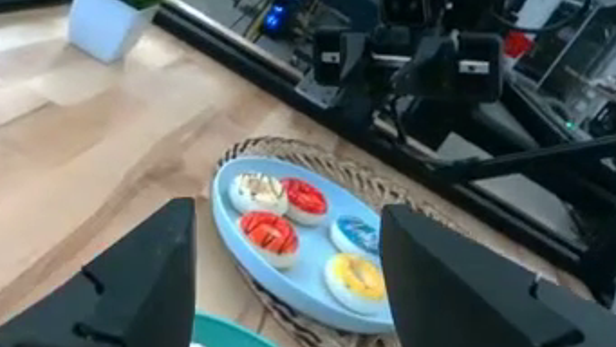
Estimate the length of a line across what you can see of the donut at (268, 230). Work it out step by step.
Actual span ~ 4.3 cm
Edges: (250, 213), (295, 258)
Span in the image = sqrt((295 - 250)**2 + (258 - 213)**2) = 64 px
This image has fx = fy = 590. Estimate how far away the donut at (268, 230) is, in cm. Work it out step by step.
Depth = focal length * actual span / span in the image = 590 * 4.3 / 64 = 39.6 cm
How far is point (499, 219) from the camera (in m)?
0.657
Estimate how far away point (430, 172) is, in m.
0.649
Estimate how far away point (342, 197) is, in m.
0.472
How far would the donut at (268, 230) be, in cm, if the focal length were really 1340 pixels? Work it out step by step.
Depth = focal length * actual span / span in the image = 1340 * 4.3 / 64 = 90.0 cm
